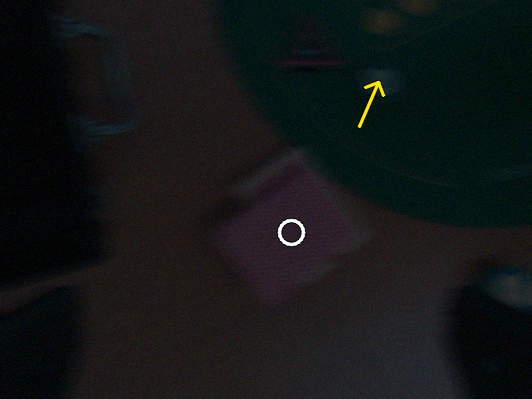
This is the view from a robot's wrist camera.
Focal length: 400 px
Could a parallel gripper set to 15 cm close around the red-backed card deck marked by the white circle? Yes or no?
Yes

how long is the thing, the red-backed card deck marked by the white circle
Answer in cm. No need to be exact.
9

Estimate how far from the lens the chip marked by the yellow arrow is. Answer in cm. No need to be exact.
36

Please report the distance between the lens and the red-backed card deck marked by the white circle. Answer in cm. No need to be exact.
30

